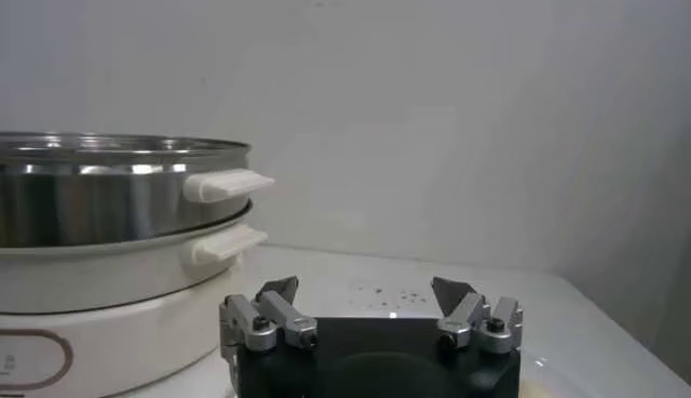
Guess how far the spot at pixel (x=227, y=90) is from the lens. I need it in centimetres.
Approx. 69.3 centimetres
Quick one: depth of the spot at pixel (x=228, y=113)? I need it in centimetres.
Approx. 70.1 centimetres
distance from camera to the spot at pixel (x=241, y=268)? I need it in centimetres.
Approx. 43.5 centimetres
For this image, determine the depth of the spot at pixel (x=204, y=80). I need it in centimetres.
Approx. 69.7 centimetres
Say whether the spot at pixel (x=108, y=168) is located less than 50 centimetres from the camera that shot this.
Yes
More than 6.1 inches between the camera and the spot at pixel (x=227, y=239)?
Yes
